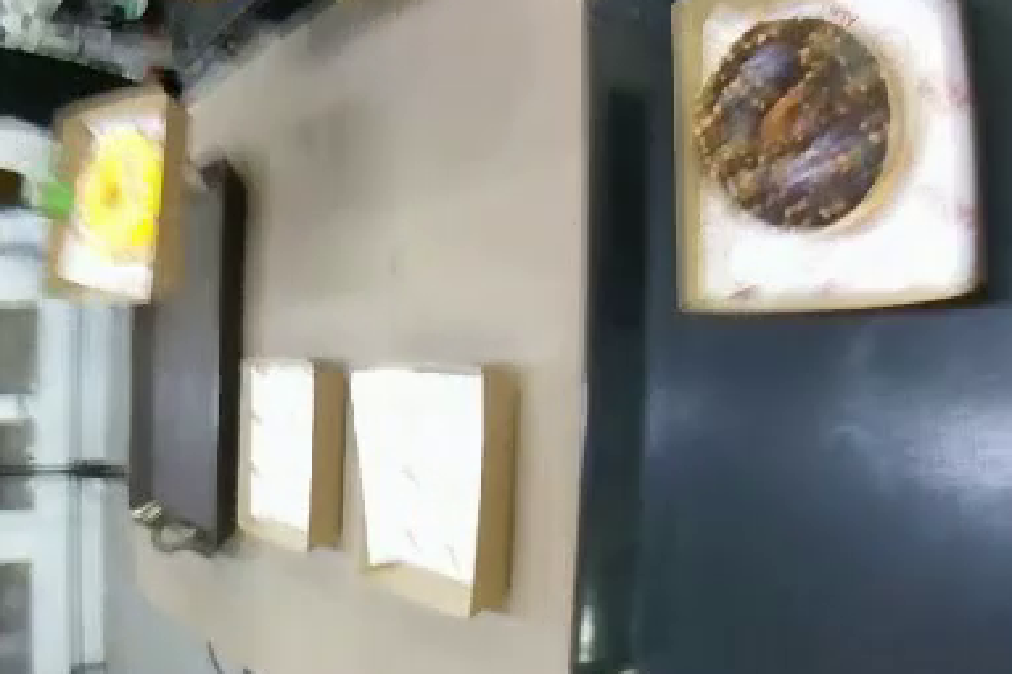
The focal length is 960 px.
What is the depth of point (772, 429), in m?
0.38
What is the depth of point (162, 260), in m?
0.60
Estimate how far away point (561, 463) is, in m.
0.51
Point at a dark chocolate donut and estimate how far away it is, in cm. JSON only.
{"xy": [791, 112], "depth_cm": 32.7}
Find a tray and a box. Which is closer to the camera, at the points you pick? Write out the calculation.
Tray: at (878, 537), depth ≈ 33.9 cm
Box: at (434, 429), depth ≈ 58.3 cm
Compare the depths: 33.9 < 58.3
Answer: tray
